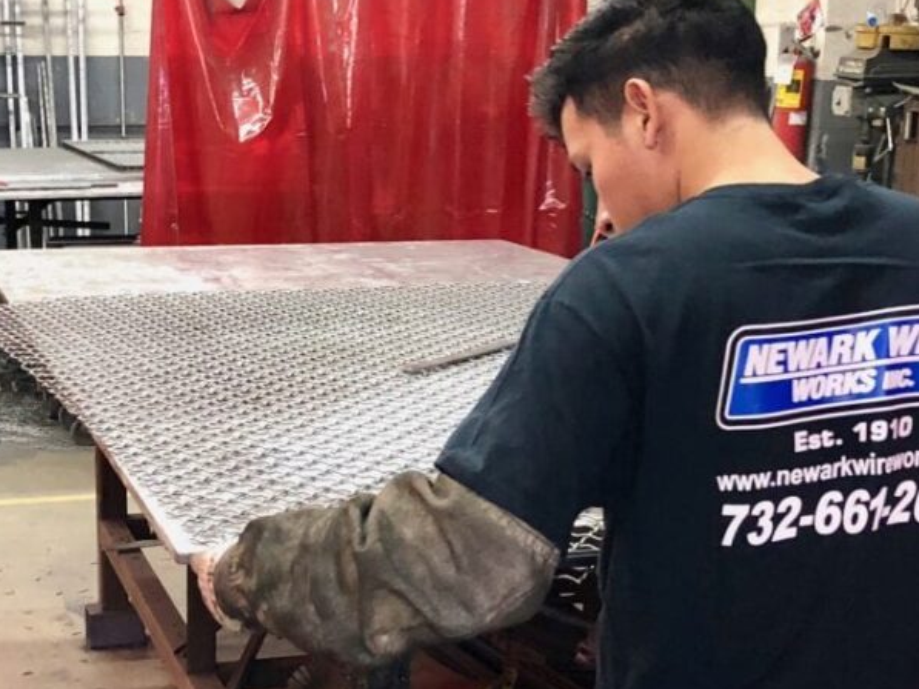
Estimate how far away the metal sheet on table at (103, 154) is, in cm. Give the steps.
Endpoints: (61, 145), (144, 145)
Real size: about 42.1 cm
Size in pixels = 144 - 61 = 83 px
Focal length: about 1600 px
Depth = focal length * real size / size in pixels = 1600 * 42.1 / 83 = 811.6 cm
